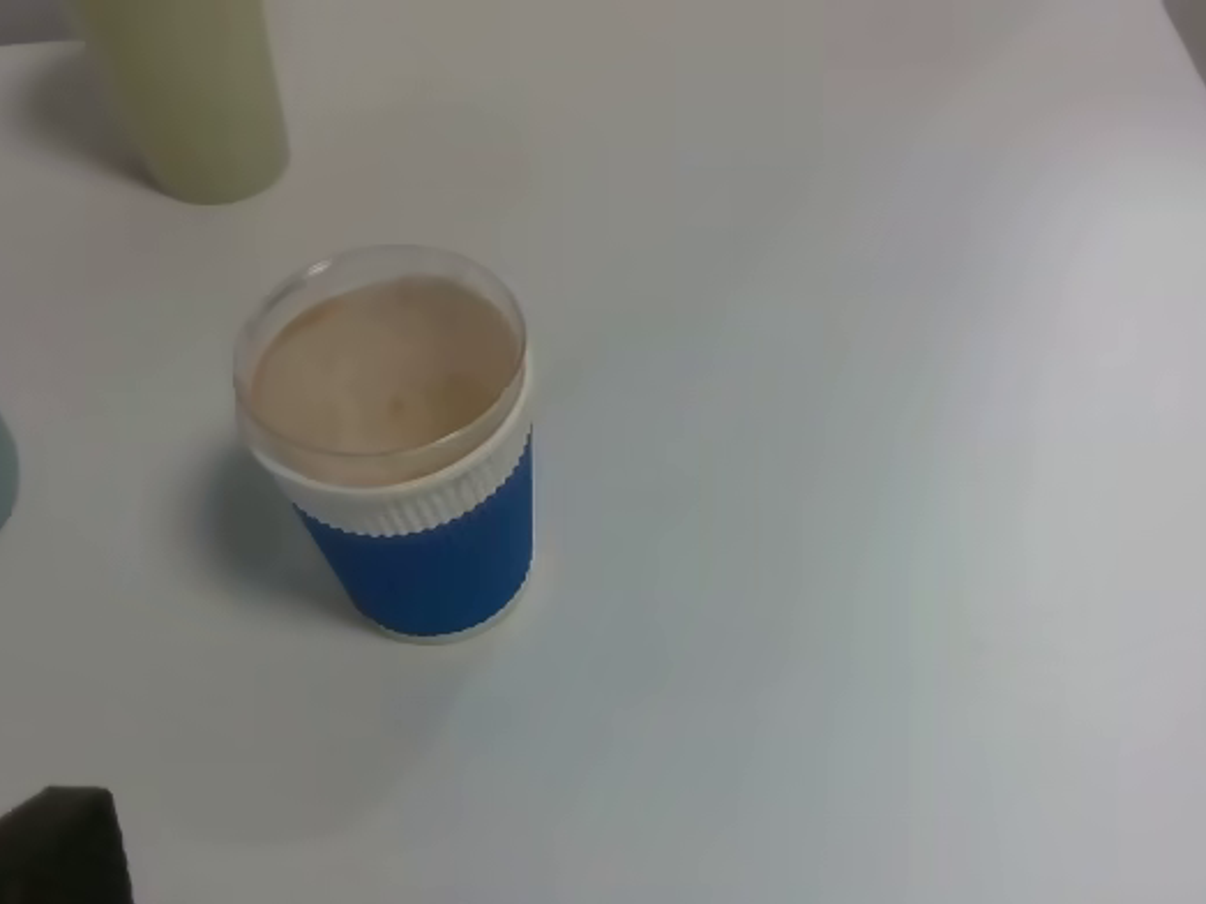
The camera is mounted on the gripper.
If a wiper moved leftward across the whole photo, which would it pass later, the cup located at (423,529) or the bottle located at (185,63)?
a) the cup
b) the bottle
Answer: b)
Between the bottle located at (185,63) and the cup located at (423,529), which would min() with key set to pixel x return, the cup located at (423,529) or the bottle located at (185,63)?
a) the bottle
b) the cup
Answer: a)
